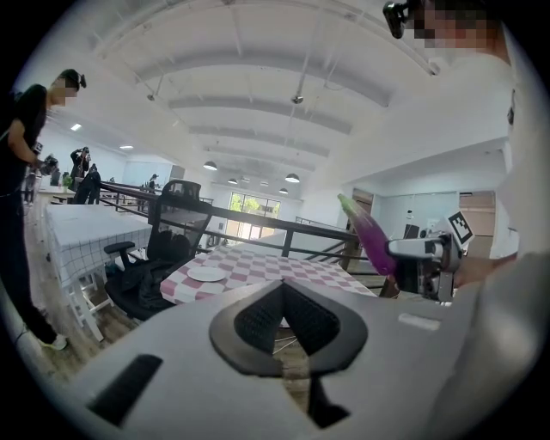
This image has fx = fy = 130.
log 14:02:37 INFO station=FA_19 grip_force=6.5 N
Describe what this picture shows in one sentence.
A fisheye view from a gripper shows a bright room with an arched white ceiling, tables with checked cloths, a black office chair, a person standing at the left, and a purple eggplant-like object with a green end held at the right.
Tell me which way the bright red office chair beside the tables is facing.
The office chair is black, not red.
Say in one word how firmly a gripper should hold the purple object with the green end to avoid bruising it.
Gently
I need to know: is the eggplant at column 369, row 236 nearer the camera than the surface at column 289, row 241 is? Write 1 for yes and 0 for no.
1
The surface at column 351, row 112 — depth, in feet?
around 7.9 feet
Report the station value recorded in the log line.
FA_19
